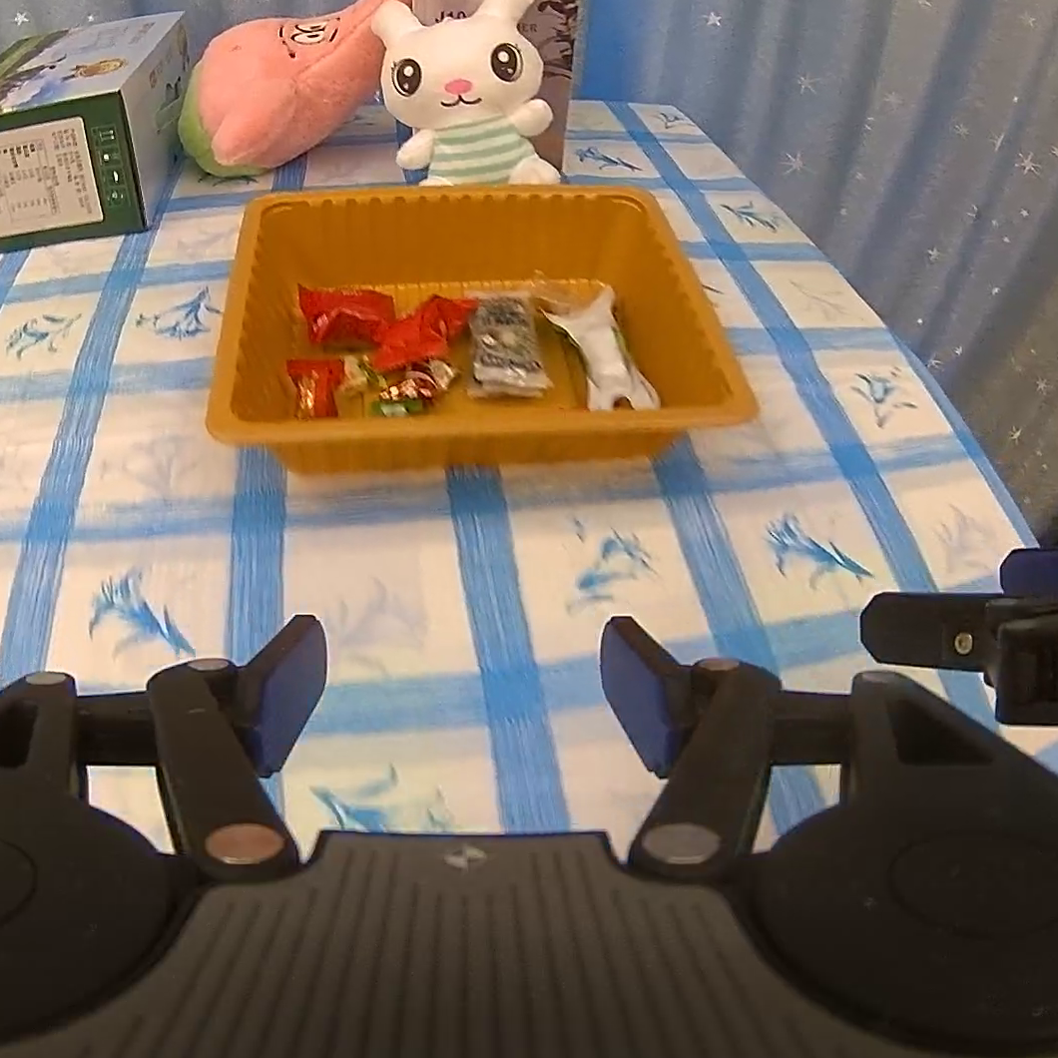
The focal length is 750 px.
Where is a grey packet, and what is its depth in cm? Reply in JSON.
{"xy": [504, 343], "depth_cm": 43.8}
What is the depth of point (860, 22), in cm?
65.5
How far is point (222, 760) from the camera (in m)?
0.074
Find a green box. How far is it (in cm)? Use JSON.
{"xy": [50, 138], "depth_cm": 47.7}
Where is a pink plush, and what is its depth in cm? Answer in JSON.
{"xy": [282, 87], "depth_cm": 55.2}
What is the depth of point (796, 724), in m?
0.084
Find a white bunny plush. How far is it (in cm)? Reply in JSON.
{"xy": [469, 92], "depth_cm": 50.3}
